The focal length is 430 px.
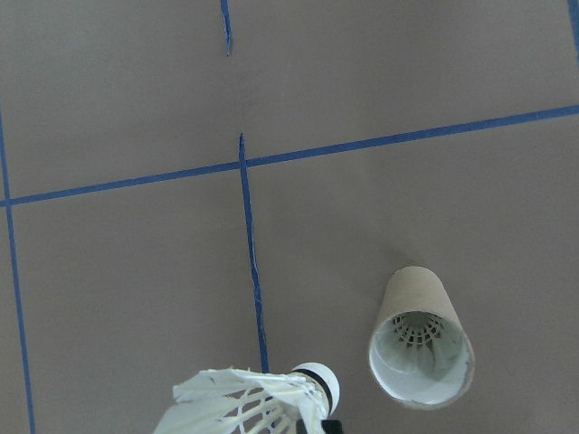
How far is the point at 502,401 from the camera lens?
18.59 inches

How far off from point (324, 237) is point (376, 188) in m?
0.087

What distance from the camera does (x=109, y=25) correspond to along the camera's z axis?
60.7 centimetres

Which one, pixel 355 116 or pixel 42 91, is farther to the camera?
pixel 42 91

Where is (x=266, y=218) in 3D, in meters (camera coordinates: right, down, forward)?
(-0.029, -0.008, 0.547)

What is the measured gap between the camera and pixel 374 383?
20.17 inches

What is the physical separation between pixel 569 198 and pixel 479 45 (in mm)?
193

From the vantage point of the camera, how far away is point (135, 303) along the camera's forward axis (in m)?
0.606

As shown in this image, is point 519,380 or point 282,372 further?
point 282,372

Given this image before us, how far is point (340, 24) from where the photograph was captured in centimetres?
51.6

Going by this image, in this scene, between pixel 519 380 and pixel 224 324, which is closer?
pixel 519 380

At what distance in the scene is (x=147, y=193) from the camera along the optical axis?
0.597m

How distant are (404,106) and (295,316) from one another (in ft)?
0.945

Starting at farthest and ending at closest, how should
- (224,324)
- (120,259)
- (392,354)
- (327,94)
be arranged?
(120,259)
(224,324)
(327,94)
(392,354)

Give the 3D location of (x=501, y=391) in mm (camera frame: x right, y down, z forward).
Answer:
(236, 186, 472)

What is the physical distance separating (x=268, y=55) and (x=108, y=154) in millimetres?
270

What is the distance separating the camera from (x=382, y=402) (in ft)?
1.674

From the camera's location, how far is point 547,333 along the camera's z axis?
0.458 meters

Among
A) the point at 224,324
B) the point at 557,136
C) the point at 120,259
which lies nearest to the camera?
the point at 557,136

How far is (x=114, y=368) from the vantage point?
61.9 cm

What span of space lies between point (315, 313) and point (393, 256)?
4.70 inches

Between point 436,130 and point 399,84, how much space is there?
70mm

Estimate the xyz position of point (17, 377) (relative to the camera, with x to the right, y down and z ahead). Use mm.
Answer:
(-429, 242, 672)
